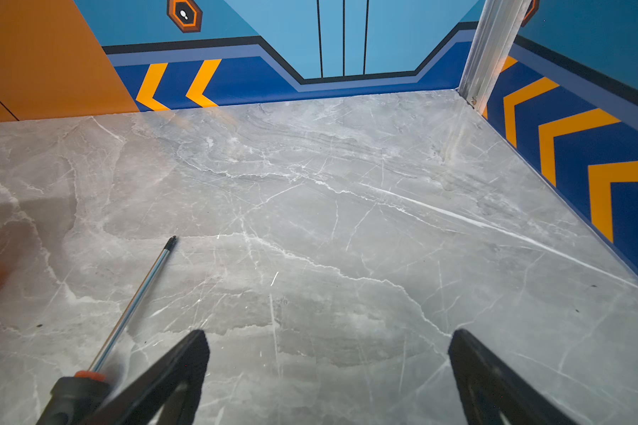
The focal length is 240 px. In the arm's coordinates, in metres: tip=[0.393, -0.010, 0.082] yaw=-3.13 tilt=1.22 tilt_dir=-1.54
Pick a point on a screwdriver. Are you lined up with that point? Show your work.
Screwdriver: at (79, 393)
Going straight down, the gripper lands at: (335, 380)
Error right in the picture ≈ -0.145 m
Error up in the picture ≈ -0.007 m
Picture right, in the arm's axes = (cos(yaw), sin(yaw)) = (cos(-3.13), sin(-3.13)) = (-1.000, -0.012)
Picture up, in the arm's axes = (-sin(yaw), cos(yaw)) = (0.012, -1.000)
Move = error right × picture right + error up × picture up = -0.145 × (-1.000, -0.012) + (-0.007) × (0.012, -1.000) = (0.145, 0.009) m
Target = tip + move = (0.393, -0.010) + (0.145, 0.009) = (0.538, -0.001) m
Length of the move = √(0.145² + 0.009²) = 0.145 m
Lined up (within 0.02 m)? 0.145 ≥ 0.02, so no
